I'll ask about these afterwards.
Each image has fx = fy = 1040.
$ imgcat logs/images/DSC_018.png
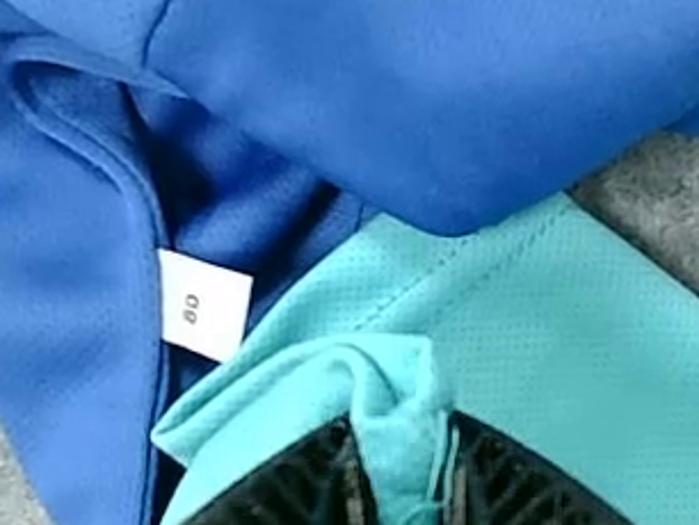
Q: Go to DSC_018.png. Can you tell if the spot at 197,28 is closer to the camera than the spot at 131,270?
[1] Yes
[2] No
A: [1]
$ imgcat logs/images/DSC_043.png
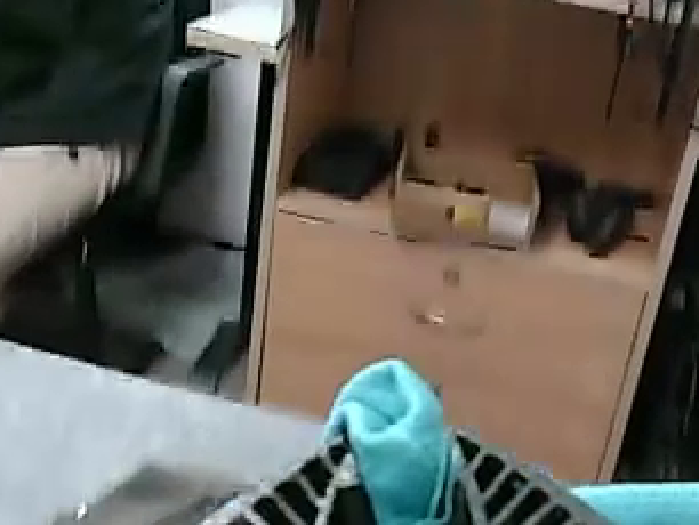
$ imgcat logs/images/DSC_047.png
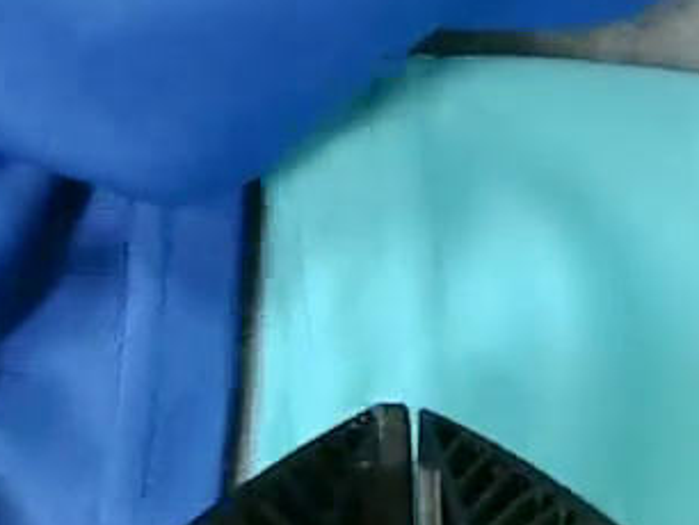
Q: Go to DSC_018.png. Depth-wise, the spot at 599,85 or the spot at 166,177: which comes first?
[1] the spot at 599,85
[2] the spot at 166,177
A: [1]
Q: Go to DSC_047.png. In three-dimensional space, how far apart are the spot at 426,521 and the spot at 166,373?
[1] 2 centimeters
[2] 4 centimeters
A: [2]
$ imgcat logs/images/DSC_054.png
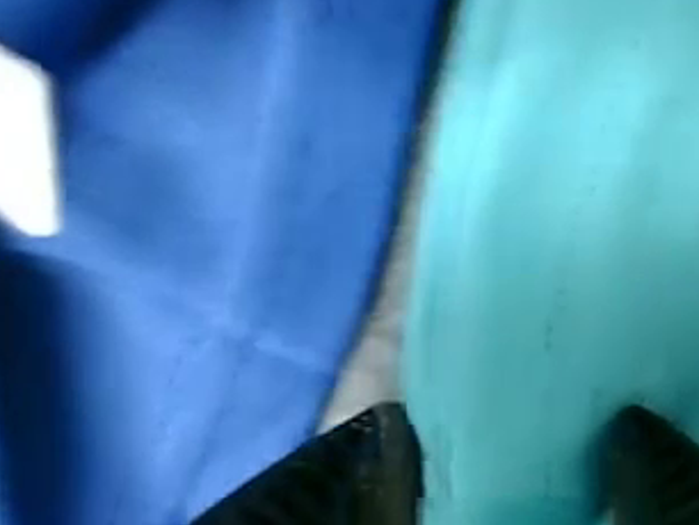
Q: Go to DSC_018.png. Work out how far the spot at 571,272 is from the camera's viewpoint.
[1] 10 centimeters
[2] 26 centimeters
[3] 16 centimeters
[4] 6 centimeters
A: [3]
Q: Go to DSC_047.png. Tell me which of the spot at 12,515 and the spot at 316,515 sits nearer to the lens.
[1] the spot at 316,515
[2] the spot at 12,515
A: [1]
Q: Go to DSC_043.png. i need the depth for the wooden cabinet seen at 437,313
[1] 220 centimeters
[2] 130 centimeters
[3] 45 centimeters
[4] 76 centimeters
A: [2]
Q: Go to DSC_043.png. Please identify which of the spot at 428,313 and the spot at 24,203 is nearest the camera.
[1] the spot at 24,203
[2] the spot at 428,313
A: [2]
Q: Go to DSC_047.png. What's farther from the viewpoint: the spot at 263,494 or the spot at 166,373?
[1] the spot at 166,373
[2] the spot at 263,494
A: [1]
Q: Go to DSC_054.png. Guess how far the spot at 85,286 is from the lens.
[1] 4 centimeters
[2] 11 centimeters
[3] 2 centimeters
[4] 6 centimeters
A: [2]
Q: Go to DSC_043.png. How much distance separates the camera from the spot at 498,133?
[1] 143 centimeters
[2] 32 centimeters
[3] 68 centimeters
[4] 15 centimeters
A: [1]
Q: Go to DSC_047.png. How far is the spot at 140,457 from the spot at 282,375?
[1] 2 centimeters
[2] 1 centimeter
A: [1]
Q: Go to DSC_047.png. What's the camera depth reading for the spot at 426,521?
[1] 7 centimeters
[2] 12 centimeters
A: [2]
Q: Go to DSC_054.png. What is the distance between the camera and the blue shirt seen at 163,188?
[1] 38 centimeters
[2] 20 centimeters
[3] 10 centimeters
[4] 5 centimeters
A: [3]
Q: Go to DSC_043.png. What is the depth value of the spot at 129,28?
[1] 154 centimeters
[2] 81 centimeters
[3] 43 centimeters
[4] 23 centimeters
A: [1]
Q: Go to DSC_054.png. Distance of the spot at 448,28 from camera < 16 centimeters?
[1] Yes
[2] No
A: [1]
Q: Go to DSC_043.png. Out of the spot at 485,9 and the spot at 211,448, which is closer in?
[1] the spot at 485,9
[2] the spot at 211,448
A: [2]
